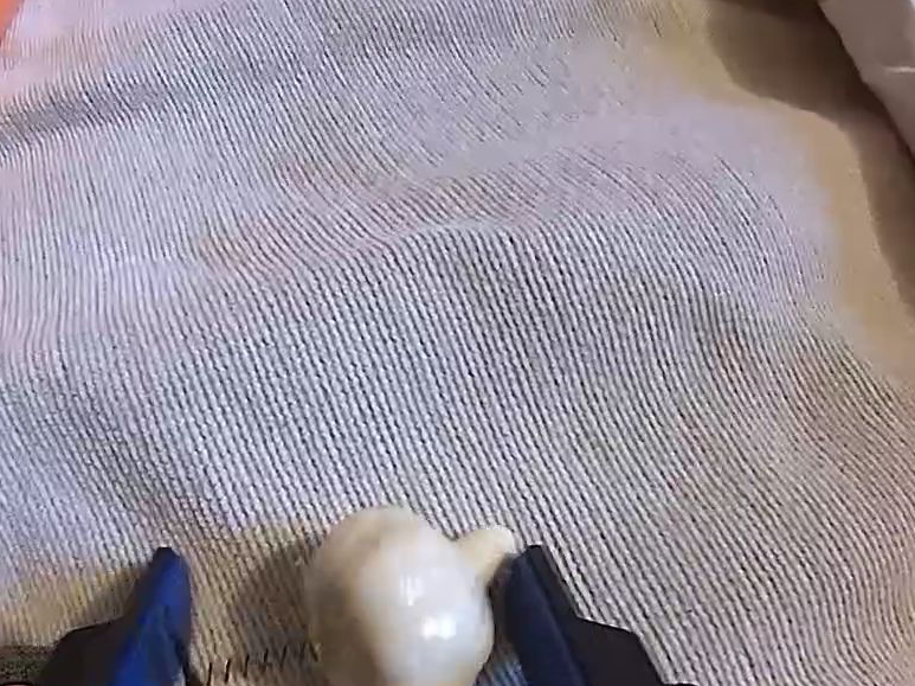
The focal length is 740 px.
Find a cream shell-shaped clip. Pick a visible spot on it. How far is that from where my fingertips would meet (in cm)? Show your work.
Where the fingertips would meet: pixel (356, 582), depth ≈ 12.9 cm
Cream shell-shaped clip: pixel (403, 628), depth ≈ 9.3 cm
Ahead = object depth - fingertip depth = 9.3 - 12.9 = -3.6 cm
Right of the fingertips ≈ 0.6 cm
Down from the fingertips ≈ -0.4 cm
Total distance = √(ahead² + right² + down²) = √((-3.6)² + 0.6² + (-0.4)²) = 3.7 cm
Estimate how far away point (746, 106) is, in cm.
15.9
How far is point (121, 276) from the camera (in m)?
0.146
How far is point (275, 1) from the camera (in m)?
0.184
